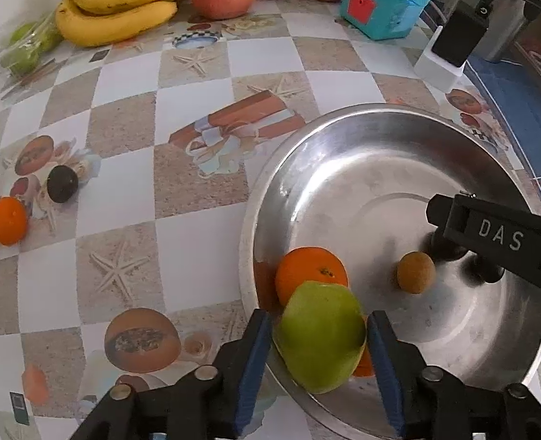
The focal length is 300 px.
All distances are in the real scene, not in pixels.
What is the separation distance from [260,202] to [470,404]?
136 millimetres

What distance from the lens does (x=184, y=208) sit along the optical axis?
0.639 ft

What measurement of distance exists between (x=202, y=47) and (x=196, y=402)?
29.8 cm

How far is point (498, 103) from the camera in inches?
10.62

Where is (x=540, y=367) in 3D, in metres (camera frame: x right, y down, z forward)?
(0.230, 0.128, 0.151)

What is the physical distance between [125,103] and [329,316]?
0.243 m

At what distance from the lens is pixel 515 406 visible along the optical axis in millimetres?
44

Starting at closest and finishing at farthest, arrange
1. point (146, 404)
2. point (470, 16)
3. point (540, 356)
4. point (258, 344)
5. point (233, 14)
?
point (146, 404) < point (258, 344) < point (540, 356) < point (470, 16) < point (233, 14)

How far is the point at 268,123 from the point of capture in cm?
22.4

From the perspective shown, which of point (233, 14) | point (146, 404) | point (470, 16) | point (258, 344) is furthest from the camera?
point (233, 14)

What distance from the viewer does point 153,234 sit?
187 mm

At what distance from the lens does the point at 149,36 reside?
0.269 meters

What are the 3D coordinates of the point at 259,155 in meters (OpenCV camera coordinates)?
(-0.009, -0.047, 0.212)

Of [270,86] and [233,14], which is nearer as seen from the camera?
[270,86]

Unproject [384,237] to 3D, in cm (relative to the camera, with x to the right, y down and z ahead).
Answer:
(7.8, 1.2, 19.3)

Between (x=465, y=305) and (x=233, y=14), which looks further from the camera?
(x=233, y=14)

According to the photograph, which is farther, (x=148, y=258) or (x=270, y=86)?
(x=270, y=86)

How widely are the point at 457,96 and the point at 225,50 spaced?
25.3 cm

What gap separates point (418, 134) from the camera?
20.6 centimetres

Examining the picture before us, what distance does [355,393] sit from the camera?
147 mm

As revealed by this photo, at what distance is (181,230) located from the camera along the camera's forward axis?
0.189 metres

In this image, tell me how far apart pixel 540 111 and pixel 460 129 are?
28.3 cm

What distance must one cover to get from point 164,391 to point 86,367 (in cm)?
12.7
